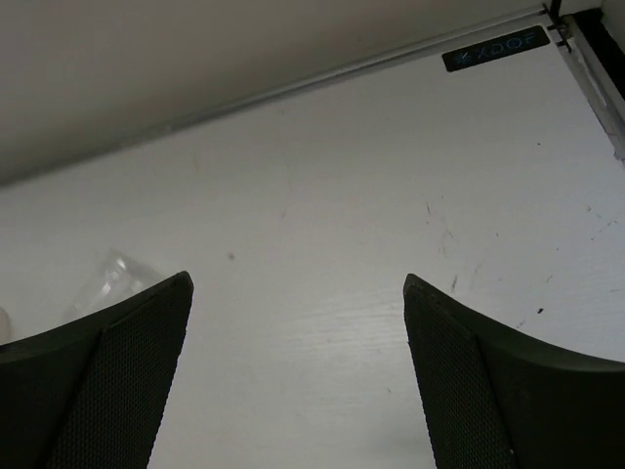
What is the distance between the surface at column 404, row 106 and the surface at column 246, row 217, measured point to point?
22.0 cm
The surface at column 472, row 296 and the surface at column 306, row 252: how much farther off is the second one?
6.7 cm
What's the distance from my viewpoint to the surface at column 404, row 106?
43.4 cm
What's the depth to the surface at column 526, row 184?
35.0 cm
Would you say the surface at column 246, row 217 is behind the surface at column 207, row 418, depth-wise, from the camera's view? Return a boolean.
true
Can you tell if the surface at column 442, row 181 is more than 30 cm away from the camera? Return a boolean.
true
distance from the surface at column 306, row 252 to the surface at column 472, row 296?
16.1 cm
